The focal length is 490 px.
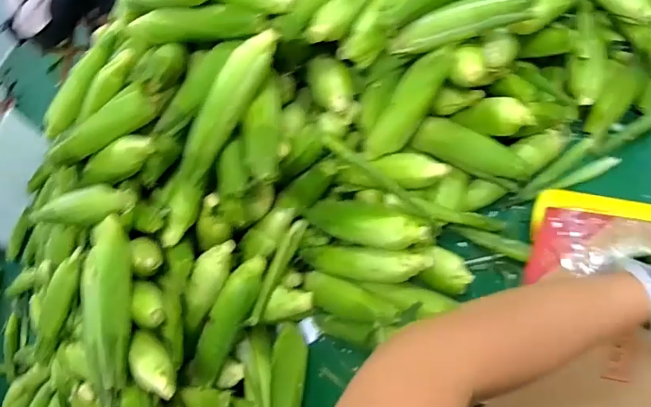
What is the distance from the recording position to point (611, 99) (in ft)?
2.27

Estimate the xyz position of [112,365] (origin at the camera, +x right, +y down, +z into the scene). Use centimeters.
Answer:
(-29.2, 20.7, 58.2)

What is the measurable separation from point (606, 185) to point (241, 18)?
0.61 metres

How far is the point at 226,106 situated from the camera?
2.105 feet

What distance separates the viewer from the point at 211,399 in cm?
70.8

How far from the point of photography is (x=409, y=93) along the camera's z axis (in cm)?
67.1

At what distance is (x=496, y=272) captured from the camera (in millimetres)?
691

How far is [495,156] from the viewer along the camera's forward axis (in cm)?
71.1

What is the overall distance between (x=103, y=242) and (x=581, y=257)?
0.62 metres

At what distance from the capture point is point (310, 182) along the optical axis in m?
0.76

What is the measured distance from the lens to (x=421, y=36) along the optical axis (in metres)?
0.65

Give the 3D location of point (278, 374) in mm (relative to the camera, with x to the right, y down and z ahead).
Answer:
(-83, 266, 740)

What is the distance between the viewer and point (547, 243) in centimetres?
49.6

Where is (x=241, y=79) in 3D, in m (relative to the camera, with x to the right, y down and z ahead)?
(-0.116, -0.162, 0.634)
